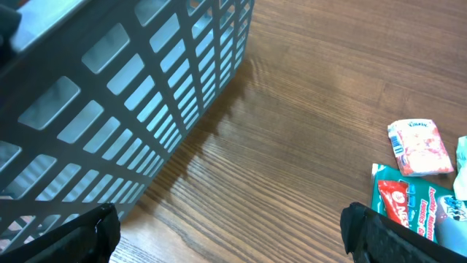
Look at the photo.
In the pointing direction, the distance still to close between the jaws and the green packet at <436, 212> is 147mm.
